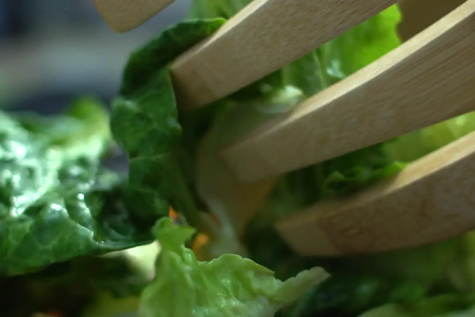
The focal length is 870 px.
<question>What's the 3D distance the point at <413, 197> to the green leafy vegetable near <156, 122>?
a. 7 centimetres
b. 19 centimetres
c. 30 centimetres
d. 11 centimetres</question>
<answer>a. 7 centimetres</answer>
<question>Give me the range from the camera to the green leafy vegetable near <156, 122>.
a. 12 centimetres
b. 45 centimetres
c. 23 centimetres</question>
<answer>c. 23 centimetres</answer>
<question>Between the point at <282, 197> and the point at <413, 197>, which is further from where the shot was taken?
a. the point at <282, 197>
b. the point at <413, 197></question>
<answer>a. the point at <282, 197></answer>
